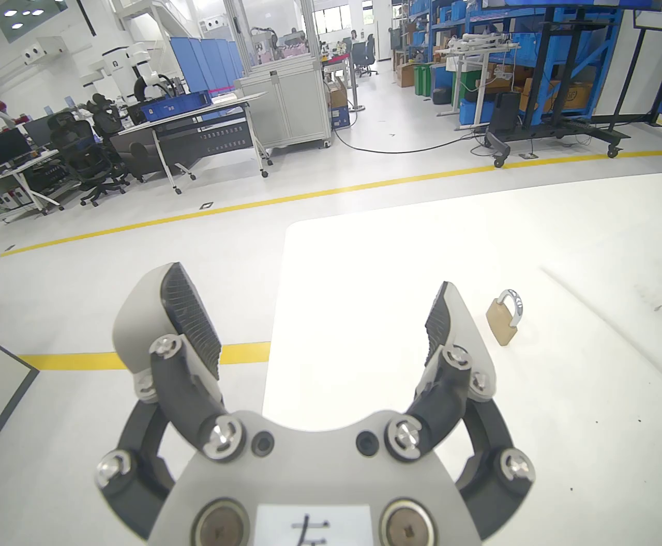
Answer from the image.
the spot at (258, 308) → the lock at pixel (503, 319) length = 125 centimetres
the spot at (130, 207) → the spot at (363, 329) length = 359 centimetres
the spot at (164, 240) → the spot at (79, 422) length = 147 centimetres
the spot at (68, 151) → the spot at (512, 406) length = 475 centimetres
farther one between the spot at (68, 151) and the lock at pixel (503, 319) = the spot at (68, 151)
